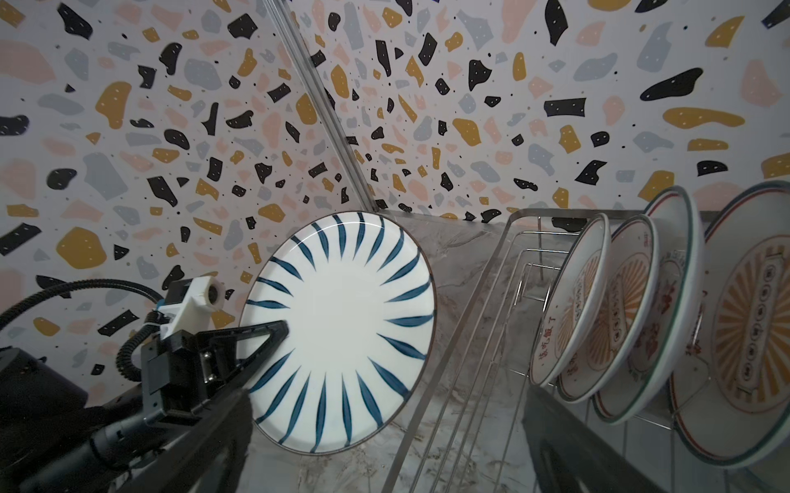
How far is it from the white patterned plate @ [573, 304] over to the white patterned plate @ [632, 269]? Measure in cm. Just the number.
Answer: 9.3
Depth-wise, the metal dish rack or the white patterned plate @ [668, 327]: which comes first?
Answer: white patterned plate
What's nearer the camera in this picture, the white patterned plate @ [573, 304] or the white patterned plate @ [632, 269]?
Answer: white patterned plate @ [632, 269]
